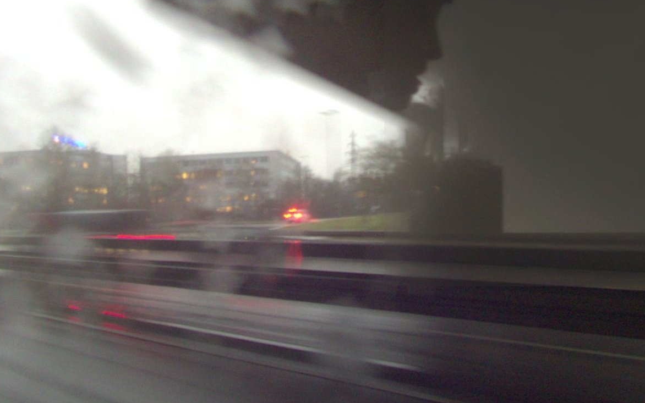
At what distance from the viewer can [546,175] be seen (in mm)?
34345

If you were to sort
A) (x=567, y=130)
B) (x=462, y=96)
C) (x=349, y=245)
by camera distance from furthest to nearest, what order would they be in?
(x=567, y=130) > (x=462, y=96) > (x=349, y=245)

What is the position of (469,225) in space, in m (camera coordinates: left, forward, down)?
(-5.09, 20.24, 0.83)

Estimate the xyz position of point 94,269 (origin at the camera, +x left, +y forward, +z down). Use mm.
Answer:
(4073, 9354, 1189)

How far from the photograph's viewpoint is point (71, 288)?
12.0 meters

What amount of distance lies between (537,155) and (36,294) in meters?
30.4

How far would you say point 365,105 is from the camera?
2250 cm

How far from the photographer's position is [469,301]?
18.8 ft

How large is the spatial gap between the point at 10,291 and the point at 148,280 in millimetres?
4769

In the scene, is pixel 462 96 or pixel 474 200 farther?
pixel 474 200

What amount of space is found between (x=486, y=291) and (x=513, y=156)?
26.1 metres

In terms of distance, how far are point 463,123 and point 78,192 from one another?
6154 centimetres

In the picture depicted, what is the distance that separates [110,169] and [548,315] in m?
75.9

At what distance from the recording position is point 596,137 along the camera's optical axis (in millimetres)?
30956

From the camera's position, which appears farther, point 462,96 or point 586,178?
point 586,178

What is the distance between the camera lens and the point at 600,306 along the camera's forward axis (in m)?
5.09

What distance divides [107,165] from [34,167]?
31.5 feet

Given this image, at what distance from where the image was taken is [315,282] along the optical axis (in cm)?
671

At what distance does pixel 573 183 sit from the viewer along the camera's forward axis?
110 ft

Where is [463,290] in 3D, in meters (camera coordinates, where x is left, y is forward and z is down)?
(-1.40, 5.78, 0.88)

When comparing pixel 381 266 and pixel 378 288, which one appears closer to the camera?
pixel 378 288

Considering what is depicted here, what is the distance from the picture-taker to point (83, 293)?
35.2 ft

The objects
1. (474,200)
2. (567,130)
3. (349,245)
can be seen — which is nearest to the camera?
(349,245)
